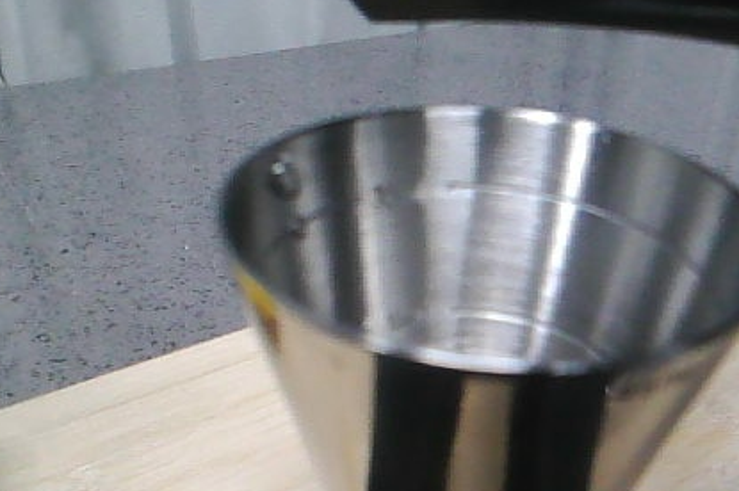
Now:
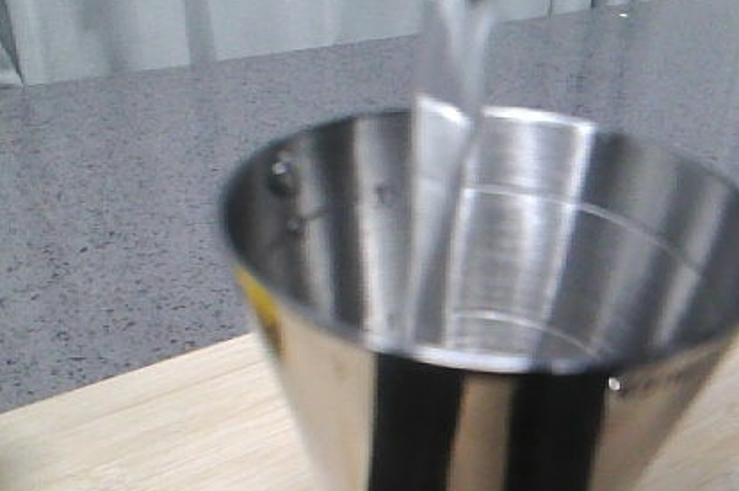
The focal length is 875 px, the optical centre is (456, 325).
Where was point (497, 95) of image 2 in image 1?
[482, 93]
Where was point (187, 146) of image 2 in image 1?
[170, 147]
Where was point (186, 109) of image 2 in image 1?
[169, 109]
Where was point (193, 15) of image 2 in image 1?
[176, 15]
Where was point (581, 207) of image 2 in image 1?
moved
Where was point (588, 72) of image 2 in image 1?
[572, 70]
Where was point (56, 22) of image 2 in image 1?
[37, 22]
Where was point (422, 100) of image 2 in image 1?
moved
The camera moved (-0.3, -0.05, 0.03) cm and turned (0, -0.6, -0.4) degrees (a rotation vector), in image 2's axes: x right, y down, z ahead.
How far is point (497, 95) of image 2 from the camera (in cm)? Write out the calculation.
Same point in image 1: (482, 93)
Lens distortion: small
Corrected for the turn = (482, 93) rotated by (0, 0.6, 0.4) degrees = (493, 93)
Shift in x = 493 - 497 = -4 px, too small to triangulate
Depth by eye ≈ 56.7 cm
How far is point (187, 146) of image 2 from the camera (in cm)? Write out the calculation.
Same point in image 1: (170, 147)
Lens distortion: small
Corrected for the turn = (170, 147) rotated by (0, 0.6, 0.4) degrees = (181, 146)
Shift in x = 181 - 187 = -6 px, too small to triangulate
Depth by eye ≈ 47.3 cm
